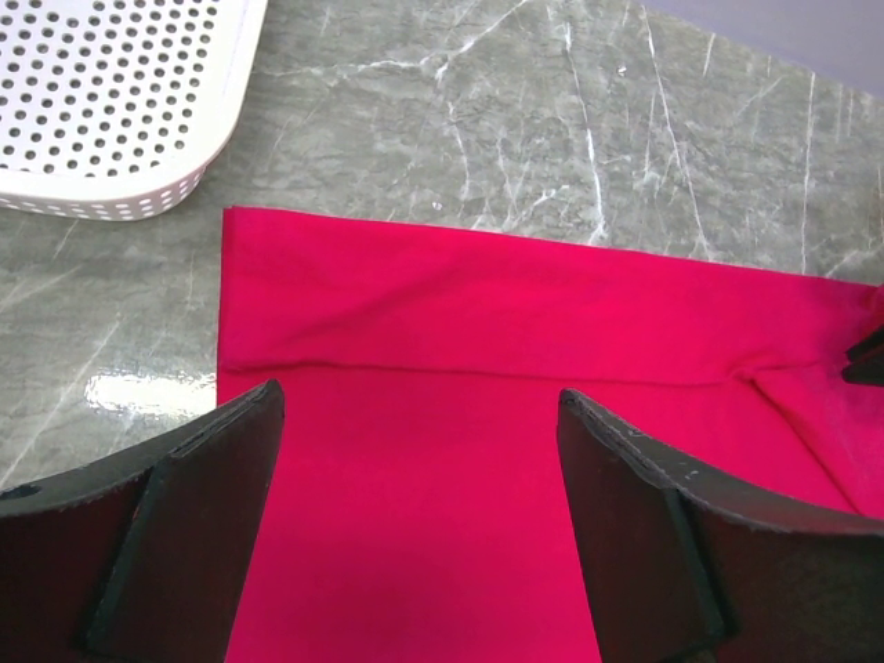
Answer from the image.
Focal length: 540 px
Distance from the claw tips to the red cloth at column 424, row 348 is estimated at 0.218 m.
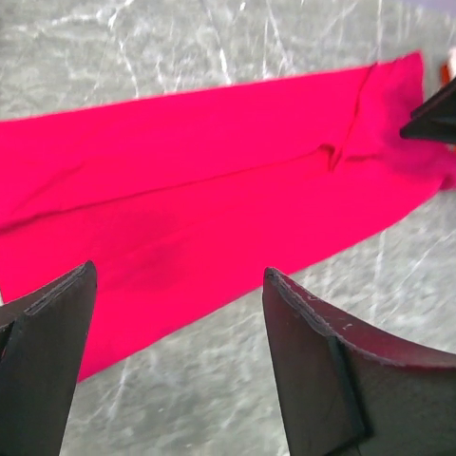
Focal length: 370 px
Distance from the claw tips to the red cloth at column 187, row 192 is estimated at 0.269 m.
